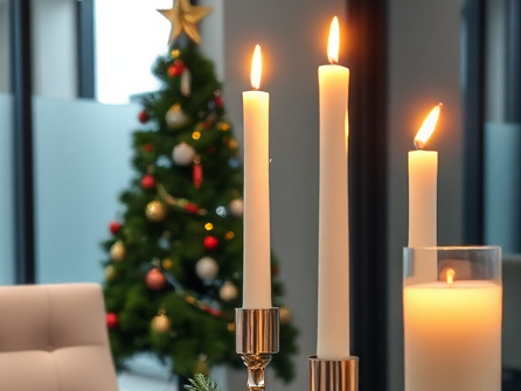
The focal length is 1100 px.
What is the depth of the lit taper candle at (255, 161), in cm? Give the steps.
Opposite edges: (258, 45), (256, 308)
Real size ~ 20.7 cm
Apparent size = sqrt((258 - 256)**2 + (308 - 45)**2) = 263 px
Depth = focal length * real size / apparent size = 1100 * 20.7 / 263 = 86.6 cm
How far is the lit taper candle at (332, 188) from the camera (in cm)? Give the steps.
Opposite edges: (334, 18), (334, 359)
Real size ~ 21.4 cm
Apparent size = 359 - 18 = 341 px
Depth = focal length * real size / apparent size = 1100 * 21.4 / 341 = 69.0 cm
